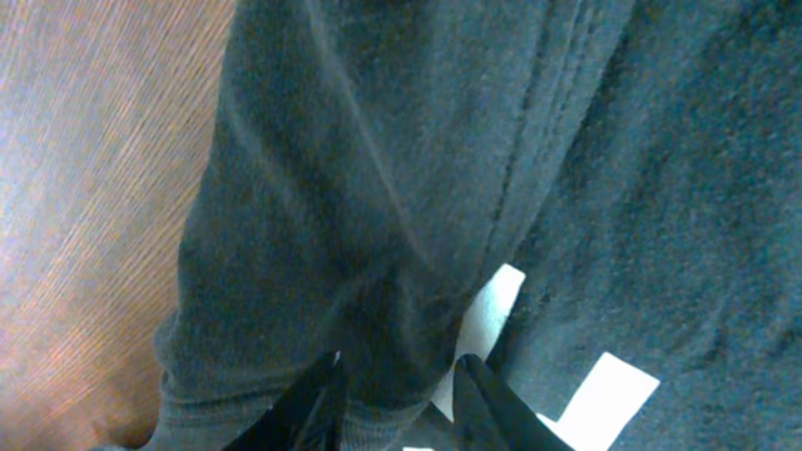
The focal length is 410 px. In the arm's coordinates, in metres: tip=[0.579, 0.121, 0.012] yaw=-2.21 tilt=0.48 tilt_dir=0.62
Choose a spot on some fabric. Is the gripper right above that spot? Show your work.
Fabric: at (449, 133)
Spot straight below the gripper: (409, 356)
Gap right in the picture ≈ 0.009 m
Gap up in the picture ≈ 0.054 m
Picture right, in the arm's axes = (cos(yaw), sin(yaw)) = (cos(-2.21), sin(-2.21)) = (-0.597, -0.803)
Picture up, in the arm's axes = (-sin(yaw), cos(yaw)) = (0.803, -0.597)
Move = gap right · picture right + gap up · picture up = 0.009 · (-0.597, -0.803) + 0.054 · (0.803, -0.597) = (0.038, -0.039) m
New position = tip + move = (0.579, 0.121) + (0.038, -0.039) = (0.617, 0.082) m
Length of the move = √(0.038² + (-0.039)²) = 0.054 m
Lined up (within 0.02 m)? 0.054 ≥ 0.02, so no
